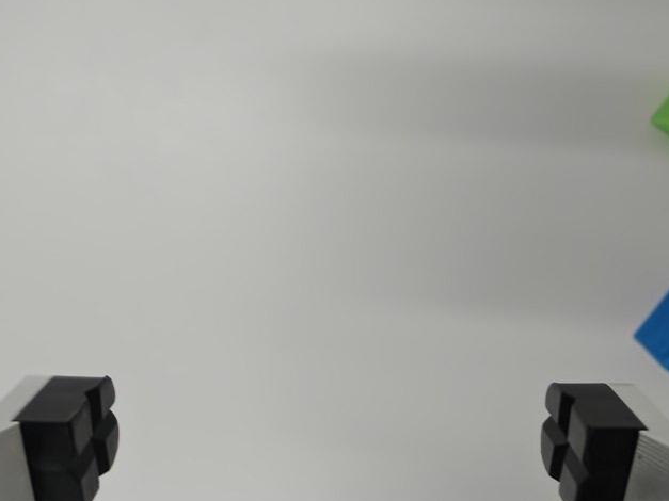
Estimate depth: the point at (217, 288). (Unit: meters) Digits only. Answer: 0.446
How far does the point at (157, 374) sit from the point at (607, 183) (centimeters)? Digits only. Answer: 39.6
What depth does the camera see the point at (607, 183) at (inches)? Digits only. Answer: 15.9
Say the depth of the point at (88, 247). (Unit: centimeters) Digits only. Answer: 44.2
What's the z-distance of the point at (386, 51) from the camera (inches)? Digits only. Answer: 15.2
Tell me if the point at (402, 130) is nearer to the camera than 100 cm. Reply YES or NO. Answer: YES
